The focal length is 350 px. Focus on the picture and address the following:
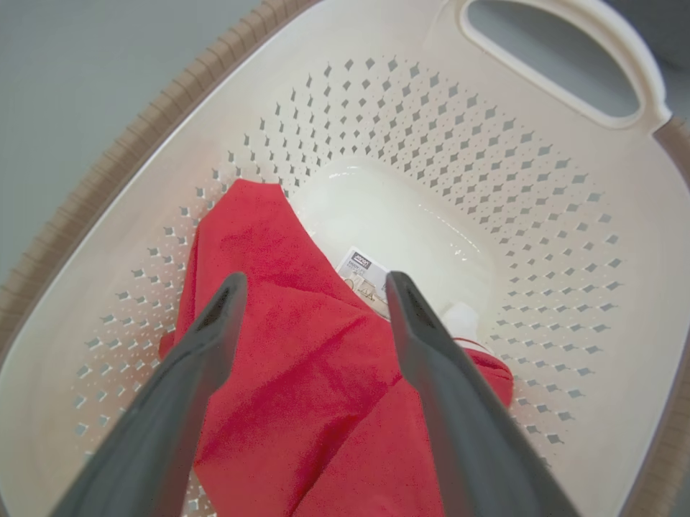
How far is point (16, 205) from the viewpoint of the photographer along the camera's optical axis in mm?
248

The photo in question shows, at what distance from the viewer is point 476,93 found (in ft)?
0.582

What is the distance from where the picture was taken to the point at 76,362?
12.0 cm

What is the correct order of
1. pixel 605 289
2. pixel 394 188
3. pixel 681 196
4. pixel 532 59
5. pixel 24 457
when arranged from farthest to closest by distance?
pixel 532 59 > pixel 394 188 > pixel 605 289 > pixel 681 196 > pixel 24 457

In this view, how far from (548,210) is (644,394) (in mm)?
102

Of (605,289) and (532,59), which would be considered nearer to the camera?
(605,289)

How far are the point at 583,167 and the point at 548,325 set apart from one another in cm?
10.0

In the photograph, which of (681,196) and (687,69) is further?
(687,69)

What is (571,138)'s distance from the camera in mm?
174

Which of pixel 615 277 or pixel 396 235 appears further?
pixel 396 235

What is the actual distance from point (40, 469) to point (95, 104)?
0.286 m

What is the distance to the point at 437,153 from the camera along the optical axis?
8.77 inches

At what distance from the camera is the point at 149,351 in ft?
0.517

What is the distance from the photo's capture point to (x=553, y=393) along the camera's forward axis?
0.696 ft

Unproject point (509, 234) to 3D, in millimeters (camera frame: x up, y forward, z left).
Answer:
(16, 242, -108)

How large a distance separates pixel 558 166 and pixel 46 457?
258mm

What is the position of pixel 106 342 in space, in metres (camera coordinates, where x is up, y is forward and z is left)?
(-0.034, 0.131, 0.095)

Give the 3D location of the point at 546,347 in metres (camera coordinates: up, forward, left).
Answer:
(-0.055, 0.227, -0.123)

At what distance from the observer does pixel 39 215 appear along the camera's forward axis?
0.817 feet

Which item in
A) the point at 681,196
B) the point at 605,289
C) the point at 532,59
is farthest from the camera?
the point at 532,59

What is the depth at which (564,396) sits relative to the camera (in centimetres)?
20.5

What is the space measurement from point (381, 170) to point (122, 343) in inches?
7.56

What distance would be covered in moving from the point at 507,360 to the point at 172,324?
0.209 meters
